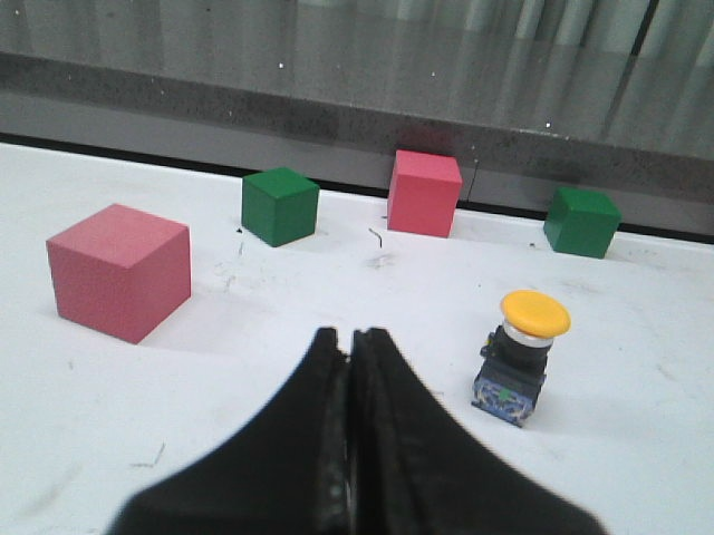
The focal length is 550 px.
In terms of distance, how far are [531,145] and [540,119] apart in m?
0.053

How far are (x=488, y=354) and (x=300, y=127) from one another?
318 millimetres

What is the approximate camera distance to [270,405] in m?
0.085

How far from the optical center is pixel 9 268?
394mm

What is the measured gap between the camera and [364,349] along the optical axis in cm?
11.1

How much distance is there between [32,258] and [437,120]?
0.366 metres

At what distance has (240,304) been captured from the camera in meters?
0.393

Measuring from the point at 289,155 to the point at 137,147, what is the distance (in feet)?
0.522

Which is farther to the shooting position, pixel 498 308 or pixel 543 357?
pixel 498 308

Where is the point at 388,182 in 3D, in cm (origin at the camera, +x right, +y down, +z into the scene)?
(3.3, -6.4, 57.6)

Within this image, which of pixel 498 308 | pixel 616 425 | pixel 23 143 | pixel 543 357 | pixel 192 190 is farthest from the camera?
pixel 23 143

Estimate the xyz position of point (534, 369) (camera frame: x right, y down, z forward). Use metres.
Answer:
(0.102, 0.073, 0.317)

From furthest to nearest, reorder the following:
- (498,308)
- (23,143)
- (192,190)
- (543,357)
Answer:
(23,143) → (192,190) → (498,308) → (543,357)

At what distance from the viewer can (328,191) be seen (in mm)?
575

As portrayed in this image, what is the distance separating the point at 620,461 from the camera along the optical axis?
317 millimetres

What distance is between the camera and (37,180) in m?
0.511

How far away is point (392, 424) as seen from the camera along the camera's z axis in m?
0.080

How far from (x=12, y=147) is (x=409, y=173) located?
0.404 m

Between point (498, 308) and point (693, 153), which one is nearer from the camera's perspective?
point (498, 308)

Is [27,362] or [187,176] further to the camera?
[187,176]

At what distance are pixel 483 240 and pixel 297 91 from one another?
235mm

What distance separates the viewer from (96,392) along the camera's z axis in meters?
0.307

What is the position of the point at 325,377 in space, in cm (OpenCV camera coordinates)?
(-0.6, 2.4, 9.7)
